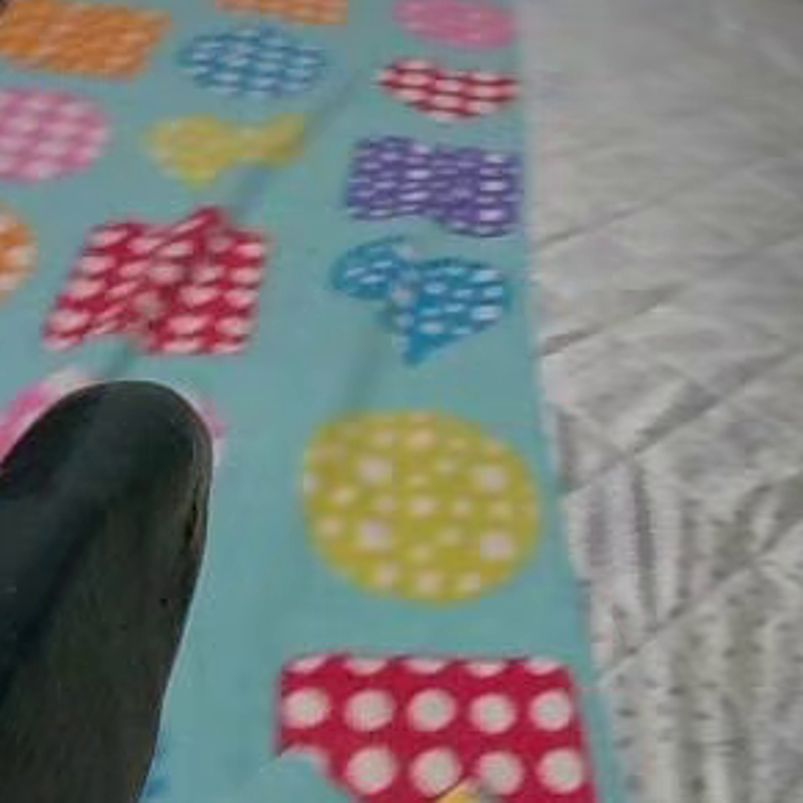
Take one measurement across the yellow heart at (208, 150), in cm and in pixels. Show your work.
Actual size ~ 10.9 cm
Endpoints: (150, 150), (299, 150)
Size in the image = 299 - 150 = 149 px
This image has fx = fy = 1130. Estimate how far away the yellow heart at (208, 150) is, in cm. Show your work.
Depth = focal length * actual size / size in the image = 1130 * 10.9 / 149 = 82.7 cm
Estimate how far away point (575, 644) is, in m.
0.538
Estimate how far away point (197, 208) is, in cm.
77.2
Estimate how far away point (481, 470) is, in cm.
62.0
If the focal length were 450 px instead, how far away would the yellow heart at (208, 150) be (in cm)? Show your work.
Depth = focal length * actual size / size in the image = 450 * 10.9 / 149 = 32.9 cm
